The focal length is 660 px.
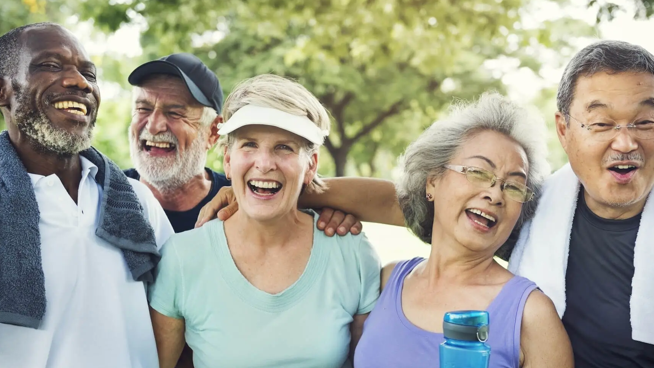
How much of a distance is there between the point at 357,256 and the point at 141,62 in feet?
45.6

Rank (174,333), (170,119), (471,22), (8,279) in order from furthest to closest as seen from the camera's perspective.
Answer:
1. (471,22)
2. (170,119)
3. (174,333)
4. (8,279)

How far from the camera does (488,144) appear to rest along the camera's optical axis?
2.52 metres

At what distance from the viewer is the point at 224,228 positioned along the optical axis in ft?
8.91

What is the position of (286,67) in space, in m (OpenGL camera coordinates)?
(-0.96, 2.79, -15.68)

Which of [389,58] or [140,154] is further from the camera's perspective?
[389,58]

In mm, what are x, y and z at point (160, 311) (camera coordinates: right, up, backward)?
(-651, -499, -2561)

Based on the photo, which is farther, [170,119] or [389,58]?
[389,58]

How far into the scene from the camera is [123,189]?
106 inches

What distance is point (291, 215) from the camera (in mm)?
2728

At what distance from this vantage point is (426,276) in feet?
8.66

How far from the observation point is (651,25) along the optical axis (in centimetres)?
500

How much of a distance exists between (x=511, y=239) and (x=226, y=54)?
14.5 m

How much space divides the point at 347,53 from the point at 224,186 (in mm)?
6192

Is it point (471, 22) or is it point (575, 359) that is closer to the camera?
point (575, 359)

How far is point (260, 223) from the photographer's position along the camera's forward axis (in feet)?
8.68

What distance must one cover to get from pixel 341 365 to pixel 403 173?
867 millimetres

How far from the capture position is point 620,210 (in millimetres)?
2544

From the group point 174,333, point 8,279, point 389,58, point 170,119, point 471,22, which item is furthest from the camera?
point 389,58

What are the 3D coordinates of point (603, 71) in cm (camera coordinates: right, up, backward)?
(102, 42, -242)

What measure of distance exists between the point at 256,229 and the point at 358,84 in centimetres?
1472

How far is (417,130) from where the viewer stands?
2012cm

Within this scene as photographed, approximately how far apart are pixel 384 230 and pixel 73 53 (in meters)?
16.9
